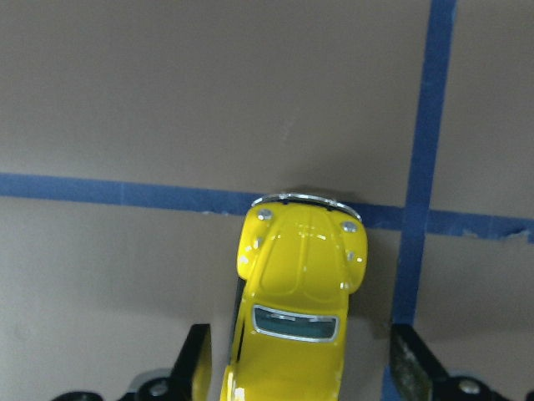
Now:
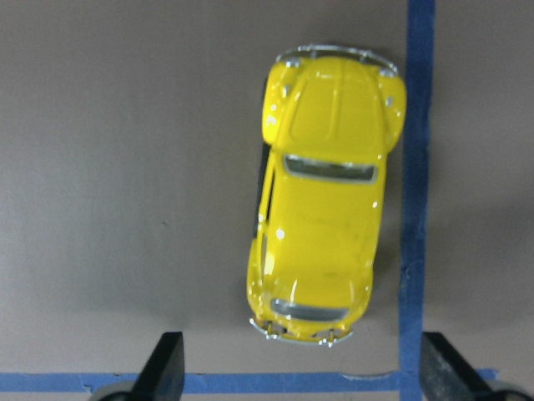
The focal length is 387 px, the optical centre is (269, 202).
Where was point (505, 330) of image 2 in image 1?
out of view
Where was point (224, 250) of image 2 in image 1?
out of view
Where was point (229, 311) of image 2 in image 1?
out of view
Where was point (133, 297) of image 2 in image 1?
out of view
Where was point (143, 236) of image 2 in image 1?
out of view
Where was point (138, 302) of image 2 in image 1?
out of view
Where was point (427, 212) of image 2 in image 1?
out of view
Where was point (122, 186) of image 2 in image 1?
out of view
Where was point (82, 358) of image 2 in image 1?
out of view
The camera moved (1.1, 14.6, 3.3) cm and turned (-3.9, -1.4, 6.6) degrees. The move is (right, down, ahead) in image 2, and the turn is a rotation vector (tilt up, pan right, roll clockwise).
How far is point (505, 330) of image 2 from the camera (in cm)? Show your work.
In image 1: out of view, so can't triangulate
Estimated depth ≈ 16.5 cm
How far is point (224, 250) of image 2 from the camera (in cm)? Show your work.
In image 1: out of view, so can't triangulate
Estimated depth ≈ 16.3 cm
